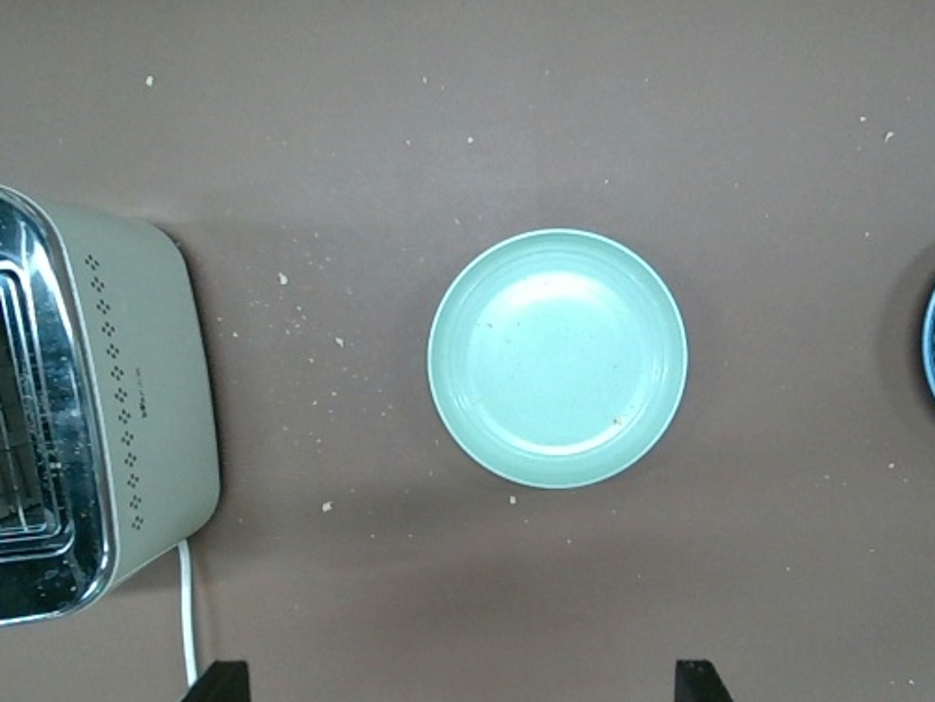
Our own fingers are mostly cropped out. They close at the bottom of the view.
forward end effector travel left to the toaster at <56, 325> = 230mm.
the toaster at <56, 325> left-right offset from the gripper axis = Left 236mm.
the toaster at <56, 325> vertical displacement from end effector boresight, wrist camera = Up 84mm.
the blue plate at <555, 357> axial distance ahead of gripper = 410mm.
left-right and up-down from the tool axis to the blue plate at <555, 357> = Right 45mm; up 63mm.
